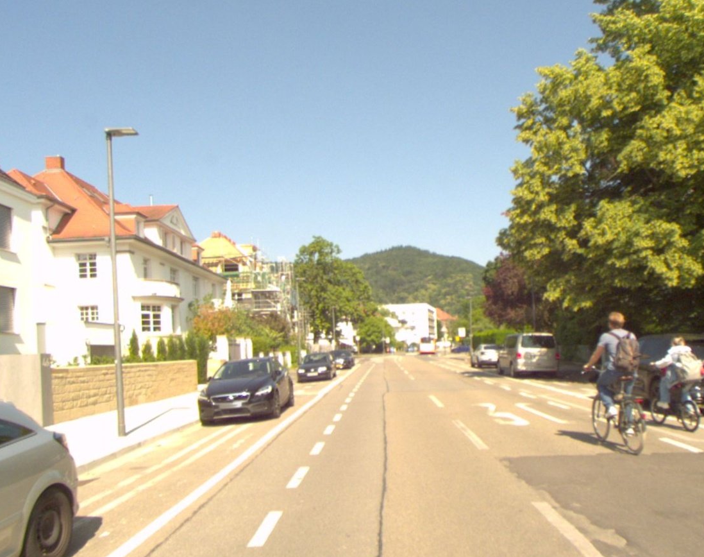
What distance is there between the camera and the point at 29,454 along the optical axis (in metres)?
4.51

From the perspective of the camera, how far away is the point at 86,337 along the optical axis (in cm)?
2387

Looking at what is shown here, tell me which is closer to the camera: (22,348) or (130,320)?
(22,348)

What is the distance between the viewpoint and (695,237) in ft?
62.2

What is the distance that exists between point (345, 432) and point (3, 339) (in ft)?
51.3

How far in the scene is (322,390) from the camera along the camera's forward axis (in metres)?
22.5

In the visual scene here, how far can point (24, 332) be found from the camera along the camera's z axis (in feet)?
72.7

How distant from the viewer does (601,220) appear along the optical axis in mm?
19831

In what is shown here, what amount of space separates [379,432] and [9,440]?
7.99m

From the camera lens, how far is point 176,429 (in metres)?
12.8

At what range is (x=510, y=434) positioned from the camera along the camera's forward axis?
959 centimetres

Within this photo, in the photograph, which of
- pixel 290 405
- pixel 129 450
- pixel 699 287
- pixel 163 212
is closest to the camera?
pixel 129 450

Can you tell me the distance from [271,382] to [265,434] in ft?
7.37

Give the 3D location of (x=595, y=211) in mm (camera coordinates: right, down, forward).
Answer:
(9835, -2562, 23536)

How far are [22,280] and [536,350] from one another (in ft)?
66.5

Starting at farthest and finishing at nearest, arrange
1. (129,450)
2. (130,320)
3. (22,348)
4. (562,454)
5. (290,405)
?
(130,320), (22,348), (290,405), (129,450), (562,454)

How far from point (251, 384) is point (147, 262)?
26.4m

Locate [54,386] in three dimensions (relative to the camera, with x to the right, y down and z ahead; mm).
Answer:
(-6883, 2566, 13596)

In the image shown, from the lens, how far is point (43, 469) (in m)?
4.43

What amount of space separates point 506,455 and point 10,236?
68.3 ft

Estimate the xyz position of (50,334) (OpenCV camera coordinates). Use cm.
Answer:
(-1212, 236, 2391)

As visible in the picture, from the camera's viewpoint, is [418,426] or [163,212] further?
[163,212]

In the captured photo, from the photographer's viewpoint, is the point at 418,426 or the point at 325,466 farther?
the point at 418,426
